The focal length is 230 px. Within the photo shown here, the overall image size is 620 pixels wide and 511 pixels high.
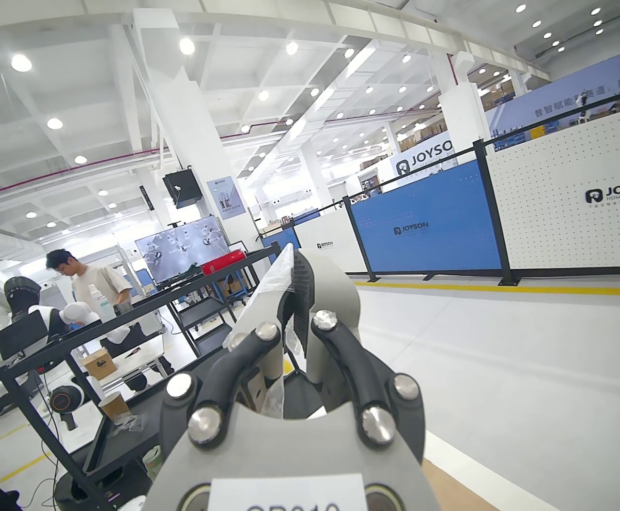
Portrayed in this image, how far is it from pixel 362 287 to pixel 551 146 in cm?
205.8

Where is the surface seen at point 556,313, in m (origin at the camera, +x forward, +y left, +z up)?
(1.353, -1.580, -0.346)

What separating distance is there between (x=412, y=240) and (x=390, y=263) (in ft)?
1.308

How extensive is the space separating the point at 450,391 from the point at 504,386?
0.253 m

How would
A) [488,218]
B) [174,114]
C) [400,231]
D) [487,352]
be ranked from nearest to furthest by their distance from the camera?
1. [487,352]
2. [488,218]
3. [400,231]
4. [174,114]

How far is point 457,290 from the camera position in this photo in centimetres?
204.9

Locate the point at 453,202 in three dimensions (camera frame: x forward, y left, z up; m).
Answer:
(1.926, -1.265, 0.458)

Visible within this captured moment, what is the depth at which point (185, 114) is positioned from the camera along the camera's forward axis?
3.629m

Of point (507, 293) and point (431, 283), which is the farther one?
point (431, 283)

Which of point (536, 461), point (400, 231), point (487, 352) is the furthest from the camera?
point (400, 231)

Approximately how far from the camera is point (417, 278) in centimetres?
253.3

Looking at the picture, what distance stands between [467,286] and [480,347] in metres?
0.815

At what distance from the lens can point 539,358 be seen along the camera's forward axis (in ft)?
3.778

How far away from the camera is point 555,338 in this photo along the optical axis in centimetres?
121.2

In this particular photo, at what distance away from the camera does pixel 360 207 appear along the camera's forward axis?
2616mm

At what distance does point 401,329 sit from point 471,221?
1070 millimetres

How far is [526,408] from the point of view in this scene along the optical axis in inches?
37.87

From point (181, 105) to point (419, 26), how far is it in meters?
5.621

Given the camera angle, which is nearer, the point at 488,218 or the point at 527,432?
the point at 527,432

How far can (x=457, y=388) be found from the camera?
1193mm

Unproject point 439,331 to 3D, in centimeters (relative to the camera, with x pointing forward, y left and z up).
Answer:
(164.7, -96.2, -53.5)

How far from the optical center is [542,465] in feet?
2.440

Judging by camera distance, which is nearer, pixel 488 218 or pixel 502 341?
pixel 502 341
